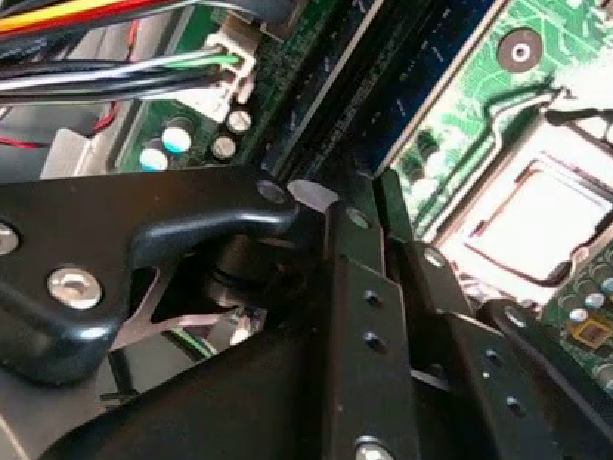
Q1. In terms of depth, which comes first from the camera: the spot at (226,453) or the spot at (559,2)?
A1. the spot at (226,453)

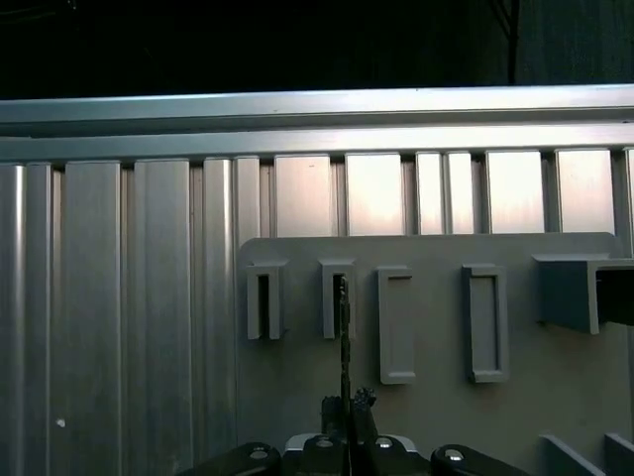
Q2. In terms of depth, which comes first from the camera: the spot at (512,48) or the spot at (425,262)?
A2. the spot at (425,262)

